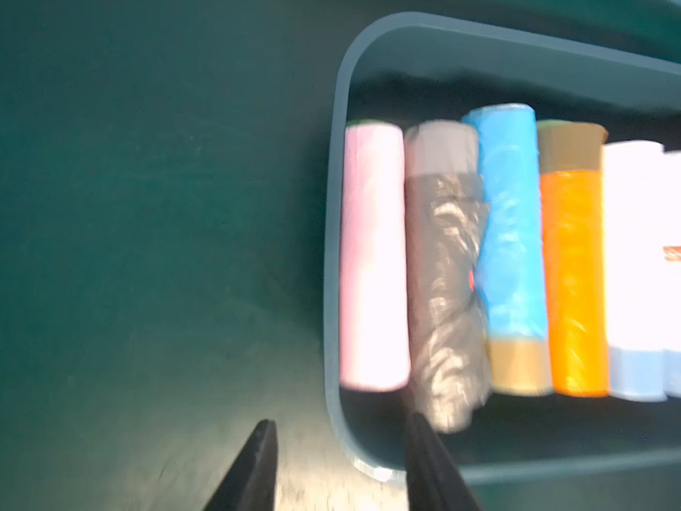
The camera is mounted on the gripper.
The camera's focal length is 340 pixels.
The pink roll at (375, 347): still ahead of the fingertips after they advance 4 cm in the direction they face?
yes
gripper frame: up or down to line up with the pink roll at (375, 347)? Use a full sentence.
For pointing at the pink roll at (375, 347), the required vertical shift in the gripper's own frame is down.
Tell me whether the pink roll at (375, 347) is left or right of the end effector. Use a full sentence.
The side of the gripper that the pink roll at (375, 347) is on is the right.
